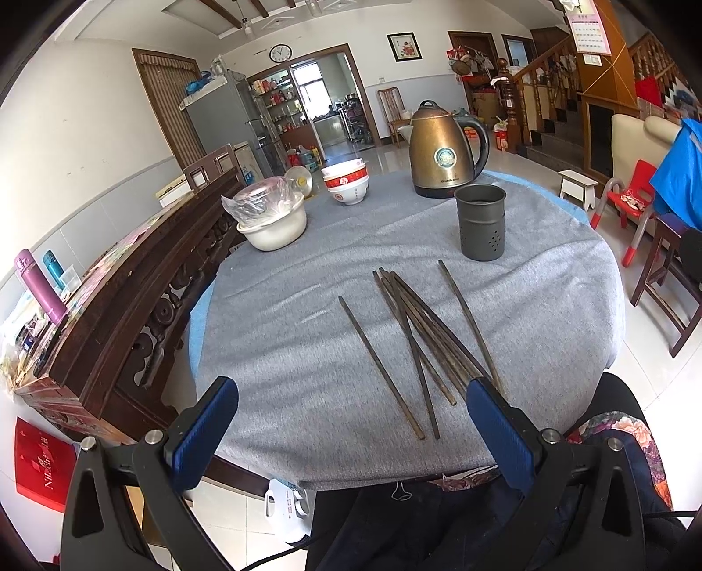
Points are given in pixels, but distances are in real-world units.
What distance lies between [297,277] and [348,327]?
184 mm

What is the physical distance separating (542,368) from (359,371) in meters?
0.209

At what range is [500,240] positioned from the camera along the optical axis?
356mm

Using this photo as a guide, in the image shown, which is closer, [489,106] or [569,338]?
[569,338]

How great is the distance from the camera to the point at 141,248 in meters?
0.417

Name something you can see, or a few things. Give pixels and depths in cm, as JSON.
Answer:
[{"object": "bronze kettle", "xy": [445, 149], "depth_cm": 50.2}, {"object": "dark wooden sideboard", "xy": [130, 282], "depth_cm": 38.4}, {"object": "plastic bag", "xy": [271, 217], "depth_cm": 55.7}, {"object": "dark metal perforated holder cup", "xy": [481, 221], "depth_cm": 33.5}]

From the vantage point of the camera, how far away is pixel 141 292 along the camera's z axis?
40.8 cm

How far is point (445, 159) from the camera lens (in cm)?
51.1

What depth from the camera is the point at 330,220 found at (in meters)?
0.653

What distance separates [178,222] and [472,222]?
0.642 m

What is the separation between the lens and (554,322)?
262 mm

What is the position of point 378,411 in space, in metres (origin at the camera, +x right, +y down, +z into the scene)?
(0.029, 0.112, 0.259)

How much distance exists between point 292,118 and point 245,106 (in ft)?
5.880

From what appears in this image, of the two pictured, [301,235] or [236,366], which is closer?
[236,366]

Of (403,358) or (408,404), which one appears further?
(403,358)

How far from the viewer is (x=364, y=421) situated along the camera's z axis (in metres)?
0.254

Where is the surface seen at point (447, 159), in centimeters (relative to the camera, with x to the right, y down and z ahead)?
(21.6, -31.6, 51.1)

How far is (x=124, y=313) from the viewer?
358 mm
